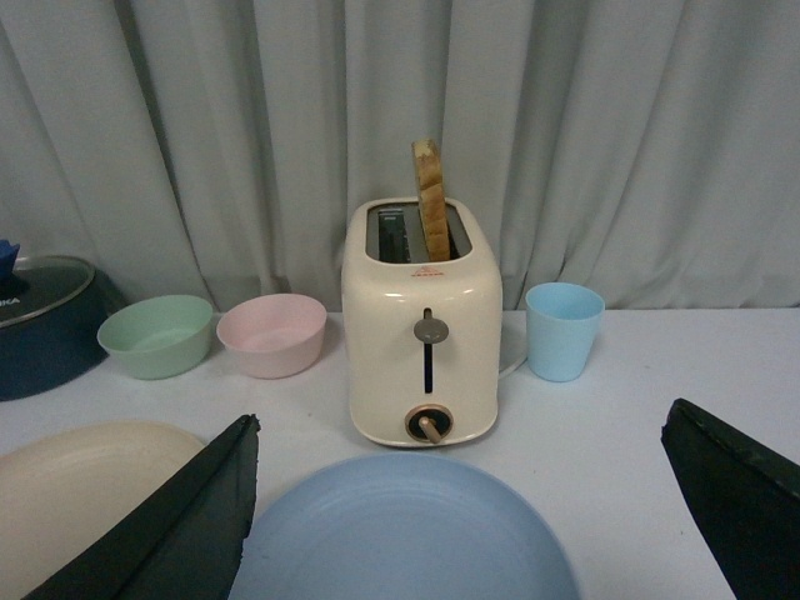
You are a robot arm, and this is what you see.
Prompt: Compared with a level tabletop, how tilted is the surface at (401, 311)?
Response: approx. 71°

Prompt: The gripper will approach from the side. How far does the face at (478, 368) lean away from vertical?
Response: approx. 2°

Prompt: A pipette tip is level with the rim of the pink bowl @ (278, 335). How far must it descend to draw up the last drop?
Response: approx. 0.04m

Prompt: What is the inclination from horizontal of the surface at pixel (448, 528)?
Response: approx. 3°

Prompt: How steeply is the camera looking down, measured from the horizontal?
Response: approx. 30°

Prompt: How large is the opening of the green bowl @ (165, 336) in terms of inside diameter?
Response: approx. 0.11m

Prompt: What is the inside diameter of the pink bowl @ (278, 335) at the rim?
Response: approx. 0.11m

